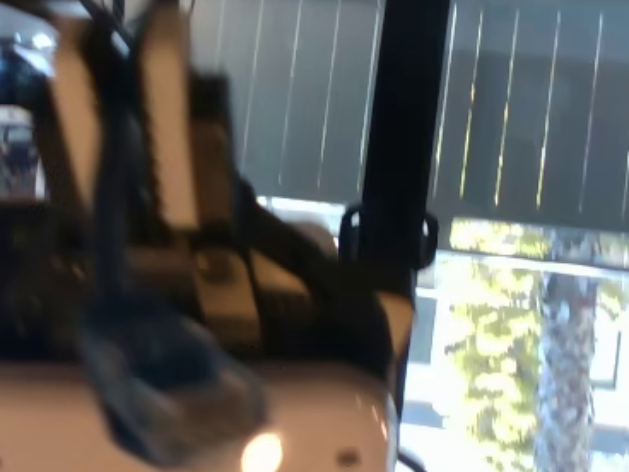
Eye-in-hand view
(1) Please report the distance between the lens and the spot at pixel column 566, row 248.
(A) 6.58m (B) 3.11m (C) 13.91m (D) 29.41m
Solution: (B)
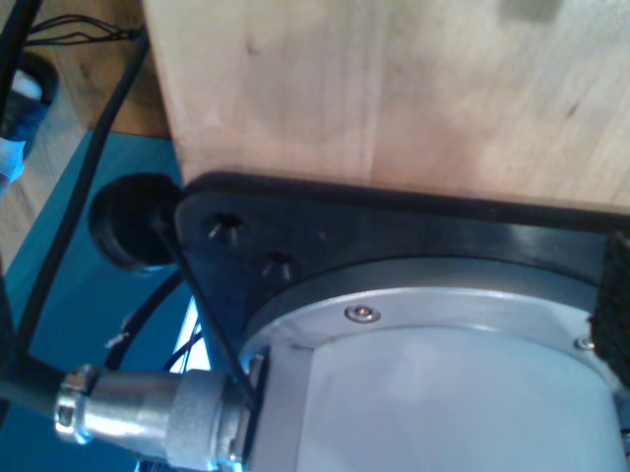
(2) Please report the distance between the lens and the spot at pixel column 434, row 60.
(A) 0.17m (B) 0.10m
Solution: (B)
